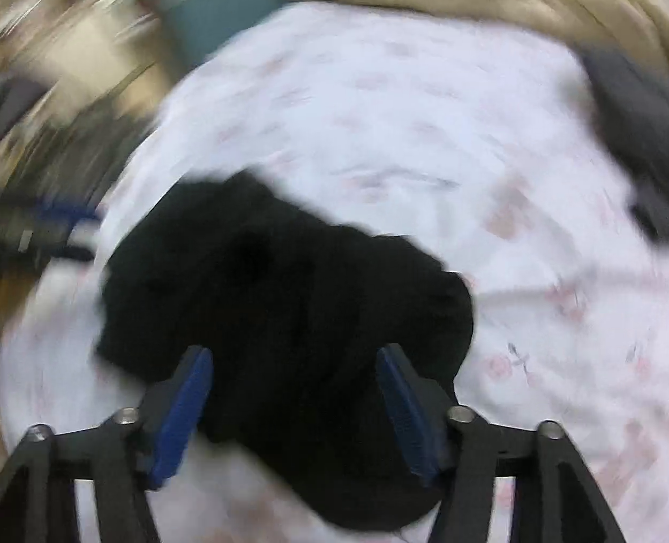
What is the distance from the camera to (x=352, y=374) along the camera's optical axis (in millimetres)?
178

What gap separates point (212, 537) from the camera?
0.504 ft

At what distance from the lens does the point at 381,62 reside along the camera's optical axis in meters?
0.396

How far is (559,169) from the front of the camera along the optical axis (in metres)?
0.257

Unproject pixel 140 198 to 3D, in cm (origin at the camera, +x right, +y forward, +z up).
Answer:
(-21.6, 31.8, 8.3)

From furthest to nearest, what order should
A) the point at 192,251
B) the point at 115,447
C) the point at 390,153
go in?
the point at 390,153
the point at 192,251
the point at 115,447

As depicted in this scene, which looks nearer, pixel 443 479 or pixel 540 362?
pixel 443 479

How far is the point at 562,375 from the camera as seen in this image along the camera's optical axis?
0.175 metres

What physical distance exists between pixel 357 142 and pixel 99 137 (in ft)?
1.229

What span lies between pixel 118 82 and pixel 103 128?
2365 mm

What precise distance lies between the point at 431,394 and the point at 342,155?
0.271 meters

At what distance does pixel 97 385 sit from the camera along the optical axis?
0.721ft

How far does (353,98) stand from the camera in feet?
1.182

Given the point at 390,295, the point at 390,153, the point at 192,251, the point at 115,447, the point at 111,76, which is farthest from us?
the point at 111,76

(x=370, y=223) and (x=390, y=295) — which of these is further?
(x=370, y=223)

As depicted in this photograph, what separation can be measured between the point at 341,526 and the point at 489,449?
0.144m

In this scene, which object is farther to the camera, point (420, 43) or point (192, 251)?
point (420, 43)

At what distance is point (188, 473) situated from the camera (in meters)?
0.180

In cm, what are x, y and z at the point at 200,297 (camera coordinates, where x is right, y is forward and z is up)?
(-8.7, 20.3, -1.7)

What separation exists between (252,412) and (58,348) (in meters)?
0.239

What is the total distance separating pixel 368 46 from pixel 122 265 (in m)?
0.462

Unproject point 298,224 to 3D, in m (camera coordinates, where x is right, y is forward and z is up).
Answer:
(-0.023, 0.214, 0.031)

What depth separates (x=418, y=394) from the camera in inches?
3.43
